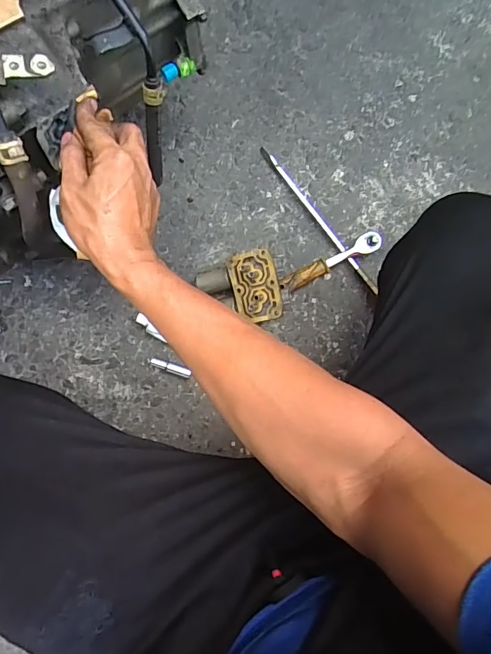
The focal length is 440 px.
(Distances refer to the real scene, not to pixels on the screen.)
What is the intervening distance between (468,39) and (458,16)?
0.039 m

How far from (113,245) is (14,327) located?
39.9 cm

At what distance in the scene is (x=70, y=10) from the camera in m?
0.404

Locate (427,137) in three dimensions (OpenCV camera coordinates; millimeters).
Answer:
(290, -302, 702)

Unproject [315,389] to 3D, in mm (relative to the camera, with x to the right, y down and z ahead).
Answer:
(48, 43, 303)

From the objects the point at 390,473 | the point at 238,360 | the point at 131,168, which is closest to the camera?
the point at 390,473

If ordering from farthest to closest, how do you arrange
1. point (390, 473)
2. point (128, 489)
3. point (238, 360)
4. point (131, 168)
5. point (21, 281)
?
point (21, 281) → point (128, 489) → point (131, 168) → point (238, 360) → point (390, 473)

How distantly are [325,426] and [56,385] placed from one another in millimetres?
508

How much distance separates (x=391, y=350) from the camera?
1.413 feet

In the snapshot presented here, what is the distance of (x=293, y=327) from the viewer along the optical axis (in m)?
0.697

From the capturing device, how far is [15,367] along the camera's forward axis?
0.665m

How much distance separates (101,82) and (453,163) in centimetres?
53.5

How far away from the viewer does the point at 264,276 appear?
62.2 centimetres

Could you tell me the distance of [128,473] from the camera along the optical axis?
0.412m

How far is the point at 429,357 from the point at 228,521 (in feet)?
0.757

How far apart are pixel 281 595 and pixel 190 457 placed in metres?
0.145

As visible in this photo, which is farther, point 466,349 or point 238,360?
point 466,349

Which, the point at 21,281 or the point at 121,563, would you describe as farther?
the point at 21,281

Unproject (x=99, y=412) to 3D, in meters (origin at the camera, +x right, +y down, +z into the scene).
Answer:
(-0.223, 0.131, 0.676)

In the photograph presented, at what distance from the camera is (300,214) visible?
0.698 meters

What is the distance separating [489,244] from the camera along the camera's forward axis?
0.421 metres

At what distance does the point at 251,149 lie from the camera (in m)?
0.690

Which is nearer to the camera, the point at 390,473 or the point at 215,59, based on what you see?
the point at 390,473
